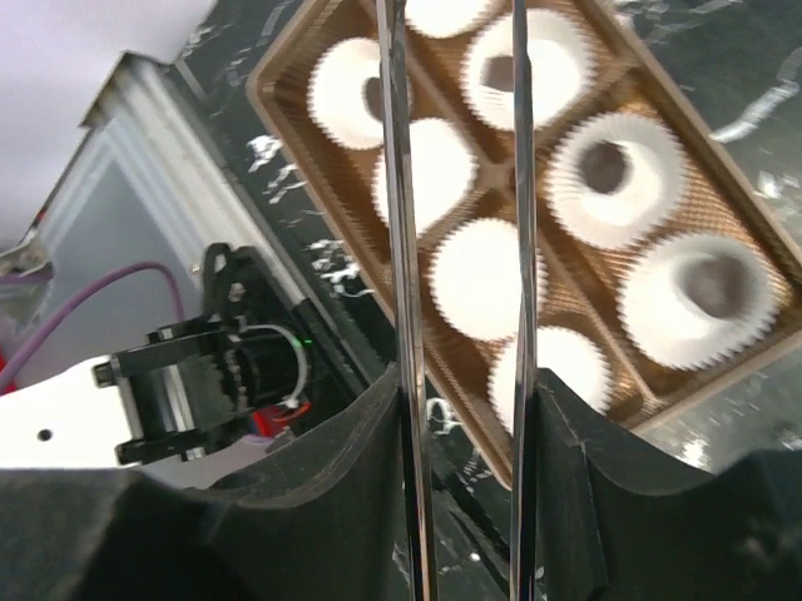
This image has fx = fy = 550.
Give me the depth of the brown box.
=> 28.9 cm.
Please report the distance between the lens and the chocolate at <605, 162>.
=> 30.9 cm.
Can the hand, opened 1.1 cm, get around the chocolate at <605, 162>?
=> No.
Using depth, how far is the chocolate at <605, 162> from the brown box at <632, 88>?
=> 4.1 cm.
